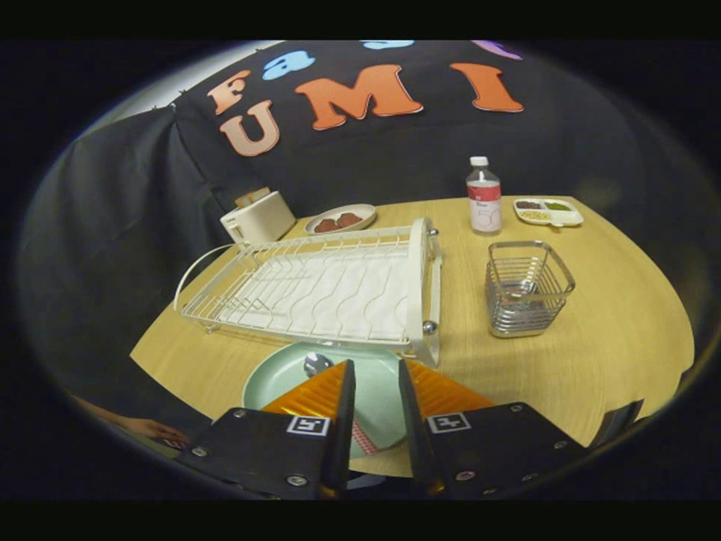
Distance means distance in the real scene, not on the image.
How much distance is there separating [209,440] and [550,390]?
300mm

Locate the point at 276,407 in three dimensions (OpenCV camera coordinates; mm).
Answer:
(-37, 68, 87)

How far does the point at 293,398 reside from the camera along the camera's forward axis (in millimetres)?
96

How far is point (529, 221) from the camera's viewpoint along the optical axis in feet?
1.35

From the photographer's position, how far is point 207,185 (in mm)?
894

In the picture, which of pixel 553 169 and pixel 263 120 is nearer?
pixel 553 169

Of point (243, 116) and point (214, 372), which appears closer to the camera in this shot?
point (214, 372)

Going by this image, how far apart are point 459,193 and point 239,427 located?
73.2 centimetres

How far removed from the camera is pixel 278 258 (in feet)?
1.87

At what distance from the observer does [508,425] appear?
5.6cm

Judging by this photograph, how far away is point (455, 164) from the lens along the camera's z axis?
0.58 metres

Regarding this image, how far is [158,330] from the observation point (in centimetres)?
50.2

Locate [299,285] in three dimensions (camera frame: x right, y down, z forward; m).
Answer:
(-0.120, 0.032, 0.470)

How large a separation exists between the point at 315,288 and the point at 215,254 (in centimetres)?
83.9

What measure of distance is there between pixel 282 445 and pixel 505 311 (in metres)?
0.24

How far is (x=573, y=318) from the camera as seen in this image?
233 mm

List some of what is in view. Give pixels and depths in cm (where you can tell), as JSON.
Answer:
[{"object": "spoon", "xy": [316, 364], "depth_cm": 26.2}, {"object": "green plate", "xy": [276, 379], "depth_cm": 27.5}, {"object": "bottle", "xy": [484, 194], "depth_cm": 36.2}, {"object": "toaster", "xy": [257, 218], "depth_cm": 61.3}, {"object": "divided tray", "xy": [547, 212], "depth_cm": 40.7}, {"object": "wire basket", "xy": [528, 289]}]

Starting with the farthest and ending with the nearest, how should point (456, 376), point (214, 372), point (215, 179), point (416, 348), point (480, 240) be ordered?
point (215, 179), point (480, 240), point (214, 372), point (456, 376), point (416, 348)
